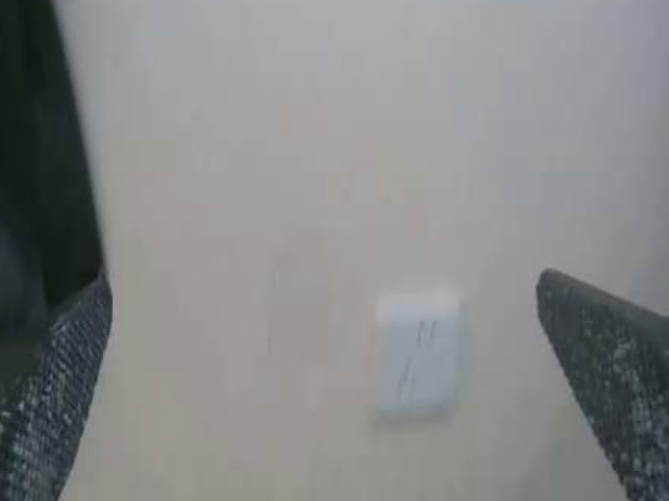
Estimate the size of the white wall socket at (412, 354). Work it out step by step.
True size ~ 8.9 cm
Opposite edges: (376, 354), (461, 354)
Size in pixels = 461 - 376 = 85 px
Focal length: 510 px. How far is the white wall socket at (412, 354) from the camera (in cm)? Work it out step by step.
Distance from the camera = focal length * true size / size in pixels = 510 * 8.9 / 85 = 53.4 cm
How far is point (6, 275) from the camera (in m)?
0.410
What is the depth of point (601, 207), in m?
0.498
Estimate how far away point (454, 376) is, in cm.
52.1
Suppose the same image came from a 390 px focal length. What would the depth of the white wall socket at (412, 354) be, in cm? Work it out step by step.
Distance from the camera = focal length * true size / size in pixels = 390 * 8.9 / 85 = 40.8 cm
